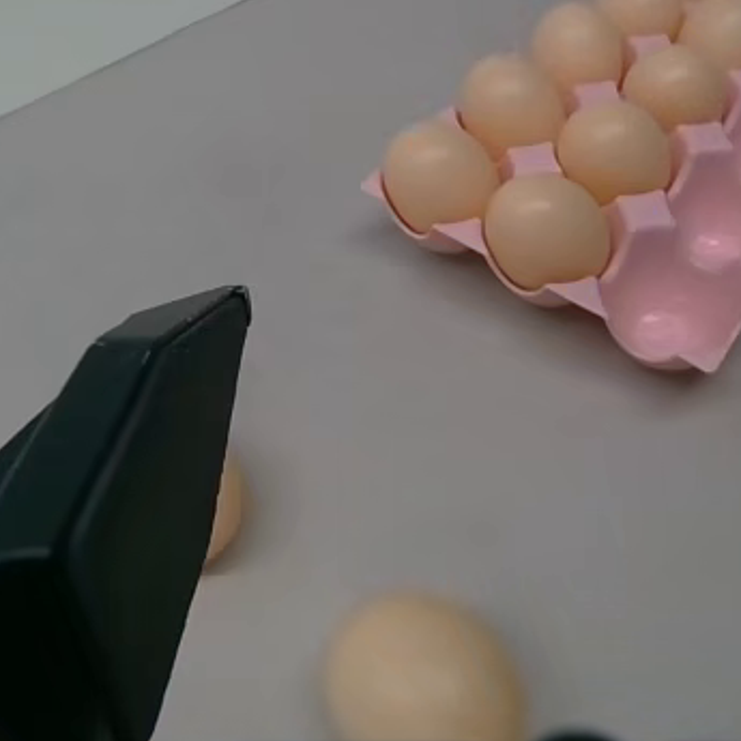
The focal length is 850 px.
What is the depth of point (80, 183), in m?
0.327
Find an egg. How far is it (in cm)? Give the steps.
Pixel: (419, 675)
Opposite edges: (325, 661), (523, 686)
Apparent size = √((523 − 325)² + (686 − 661)²) = 200 px
Real size ≈ 4.3 cm
Distance from the camera = focal length × real size ÷ apparent size = 850 × 4.3 ÷ 200 = 18.3 cm
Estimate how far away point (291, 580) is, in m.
0.217
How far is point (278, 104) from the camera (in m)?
0.366
